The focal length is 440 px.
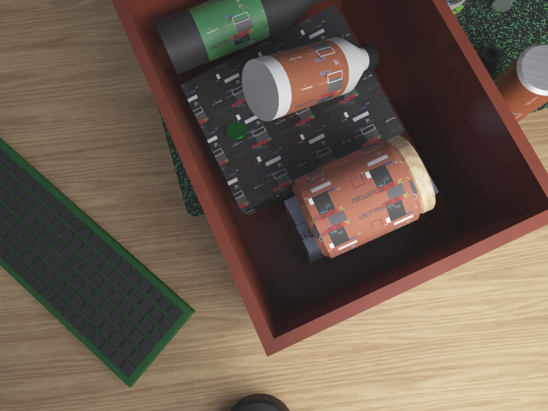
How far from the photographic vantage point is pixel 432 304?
59.8 cm

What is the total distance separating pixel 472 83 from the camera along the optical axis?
42.9 cm

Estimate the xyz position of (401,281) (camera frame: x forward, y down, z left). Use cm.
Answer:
(39.0, 6.7, -11.3)

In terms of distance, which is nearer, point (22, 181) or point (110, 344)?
point (110, 344)

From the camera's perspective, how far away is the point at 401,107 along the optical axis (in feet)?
2.03

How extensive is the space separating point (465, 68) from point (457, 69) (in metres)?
0.01

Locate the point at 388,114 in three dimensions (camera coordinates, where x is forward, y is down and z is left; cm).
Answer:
(50.1, -10.4, -13.1)

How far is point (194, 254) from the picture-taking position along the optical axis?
62.3 centimetres

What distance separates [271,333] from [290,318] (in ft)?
0.40

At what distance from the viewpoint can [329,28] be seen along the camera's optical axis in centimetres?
51.7

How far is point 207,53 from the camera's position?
48.9cm

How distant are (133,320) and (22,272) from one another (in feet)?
0.57

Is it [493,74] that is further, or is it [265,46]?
[493,74]

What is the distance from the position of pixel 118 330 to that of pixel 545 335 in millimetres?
575

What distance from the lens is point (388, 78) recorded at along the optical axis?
2.017 feet

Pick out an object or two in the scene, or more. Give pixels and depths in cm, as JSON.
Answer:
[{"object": "can", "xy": [525, 81], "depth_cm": 51.8}, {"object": "bottle", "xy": [304, 76], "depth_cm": 41.2}, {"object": "coin", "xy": [236, 131], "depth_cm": 51.2}, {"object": "keyboard", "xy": [83, 272], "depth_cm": 60.8}]

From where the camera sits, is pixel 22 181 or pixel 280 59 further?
pixel 22 181

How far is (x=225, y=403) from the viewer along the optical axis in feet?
1.93
